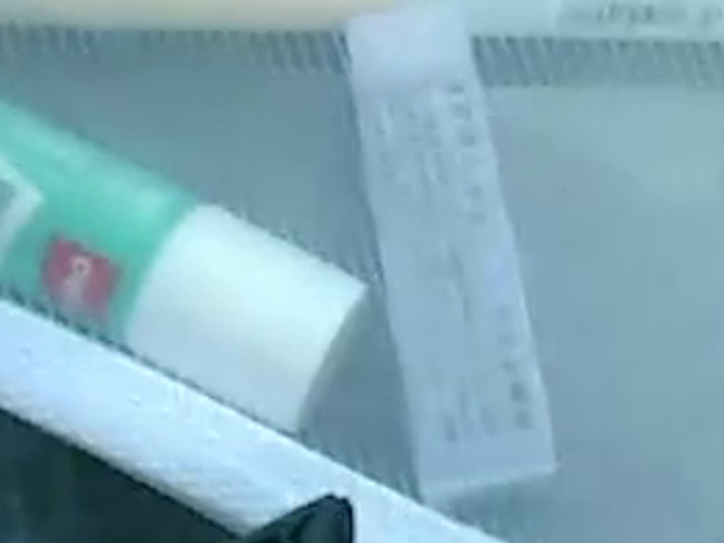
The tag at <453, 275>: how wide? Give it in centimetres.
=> around 1.8 centimetres
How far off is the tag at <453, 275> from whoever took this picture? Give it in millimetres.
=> around 164 millimetres
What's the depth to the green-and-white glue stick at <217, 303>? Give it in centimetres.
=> around 14.2 centimetres
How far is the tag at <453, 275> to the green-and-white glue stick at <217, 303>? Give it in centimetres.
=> around 3.5 centimetres
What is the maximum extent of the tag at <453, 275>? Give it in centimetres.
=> around 6.7 centimetres
